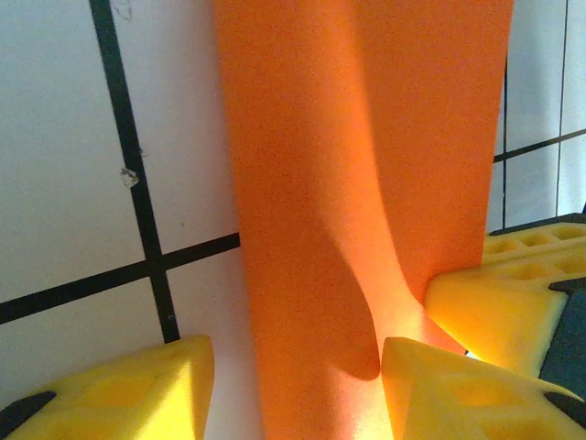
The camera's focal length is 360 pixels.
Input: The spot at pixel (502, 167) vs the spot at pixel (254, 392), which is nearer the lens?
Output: the spot at pixel (254, 392)
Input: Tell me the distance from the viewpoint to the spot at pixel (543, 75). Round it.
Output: ~23 centimeters
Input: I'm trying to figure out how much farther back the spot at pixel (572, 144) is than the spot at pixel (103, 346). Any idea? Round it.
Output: ~21 centimeters
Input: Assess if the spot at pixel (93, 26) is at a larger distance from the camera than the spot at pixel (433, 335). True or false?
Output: false
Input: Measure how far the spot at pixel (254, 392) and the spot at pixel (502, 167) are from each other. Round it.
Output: ~18 centimeters
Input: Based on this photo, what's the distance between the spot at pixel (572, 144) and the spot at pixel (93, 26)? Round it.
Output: ~34 centimeters
